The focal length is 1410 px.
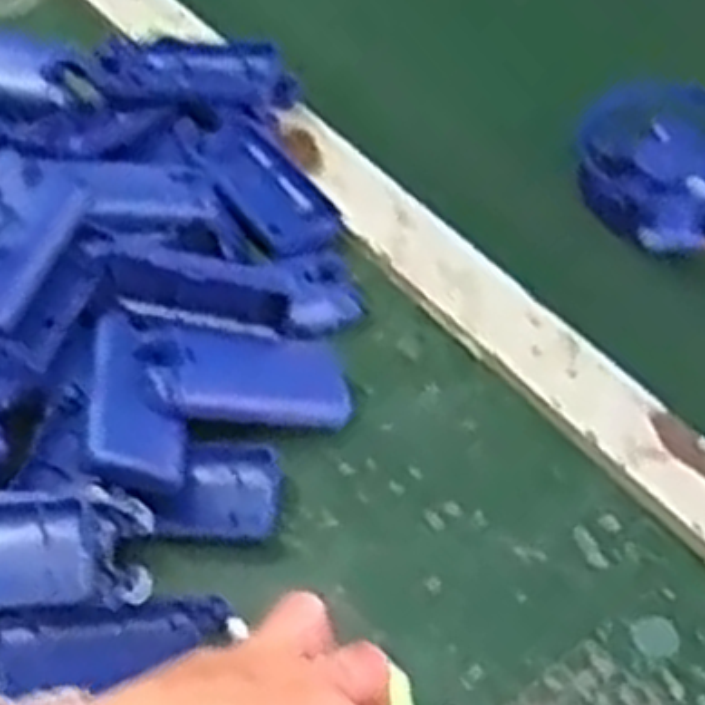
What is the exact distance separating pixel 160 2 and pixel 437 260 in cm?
23.5

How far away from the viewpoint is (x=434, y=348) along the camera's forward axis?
655 millimetres

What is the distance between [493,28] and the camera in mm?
1102

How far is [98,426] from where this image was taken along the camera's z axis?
57.6 cm

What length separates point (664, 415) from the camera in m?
0.631

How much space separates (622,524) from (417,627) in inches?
3.97

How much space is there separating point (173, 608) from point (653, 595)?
0.640 feet

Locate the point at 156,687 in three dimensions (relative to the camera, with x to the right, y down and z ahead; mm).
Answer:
(-61, 105, 433)

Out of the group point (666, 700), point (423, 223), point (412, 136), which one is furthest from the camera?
point (412, 136)

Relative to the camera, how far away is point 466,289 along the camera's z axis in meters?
0.681

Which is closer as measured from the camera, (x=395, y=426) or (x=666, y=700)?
(x=666, y=700)

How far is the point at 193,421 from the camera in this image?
595 mm

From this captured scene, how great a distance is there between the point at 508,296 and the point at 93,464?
0.221 m

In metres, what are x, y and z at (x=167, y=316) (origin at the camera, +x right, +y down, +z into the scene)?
(-0.082, -0.015, 0.625)

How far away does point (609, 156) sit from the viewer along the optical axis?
0.729 metres

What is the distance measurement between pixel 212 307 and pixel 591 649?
226 mm

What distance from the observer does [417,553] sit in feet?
1.929

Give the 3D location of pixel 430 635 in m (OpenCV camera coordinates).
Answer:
(0.032, 0.114, 0.562)

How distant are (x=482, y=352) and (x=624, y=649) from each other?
0.162 meters

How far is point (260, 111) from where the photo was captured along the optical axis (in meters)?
0.741

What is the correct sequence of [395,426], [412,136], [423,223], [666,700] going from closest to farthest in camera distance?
[666,700] < [395,426] < [423,223] < [412,136]
